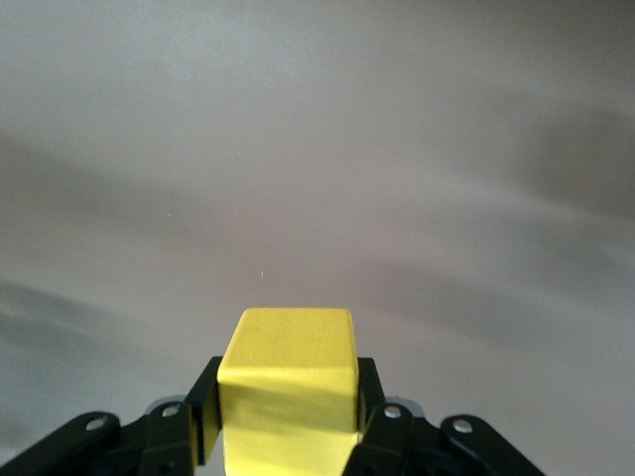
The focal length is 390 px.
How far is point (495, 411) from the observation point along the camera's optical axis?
491mm

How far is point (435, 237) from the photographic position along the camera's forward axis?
434 mm

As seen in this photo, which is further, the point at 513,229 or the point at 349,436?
the point at 513,229

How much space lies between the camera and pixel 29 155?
0.450 metres

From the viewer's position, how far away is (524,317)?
451mm

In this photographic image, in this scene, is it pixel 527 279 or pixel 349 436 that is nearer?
pixel 349 436

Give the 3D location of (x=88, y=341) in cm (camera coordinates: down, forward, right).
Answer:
(14.0, 52.0, -31.6)

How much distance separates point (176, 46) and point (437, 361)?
471 mm

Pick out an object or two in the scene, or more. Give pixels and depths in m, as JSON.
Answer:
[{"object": "block", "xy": [287, 362], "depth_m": 0.136}]

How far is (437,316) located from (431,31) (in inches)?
12.28

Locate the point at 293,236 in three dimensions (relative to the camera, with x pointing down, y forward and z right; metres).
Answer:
(-0.004, 0.449, -0.031)

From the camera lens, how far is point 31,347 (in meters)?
0.533

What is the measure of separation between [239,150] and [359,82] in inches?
5.81

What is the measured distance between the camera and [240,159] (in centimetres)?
42.9

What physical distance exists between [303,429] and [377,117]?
0.338 metres

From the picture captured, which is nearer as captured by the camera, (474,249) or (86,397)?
(474,249)

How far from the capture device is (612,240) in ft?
1.363

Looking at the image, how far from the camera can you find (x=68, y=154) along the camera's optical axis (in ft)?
1.463
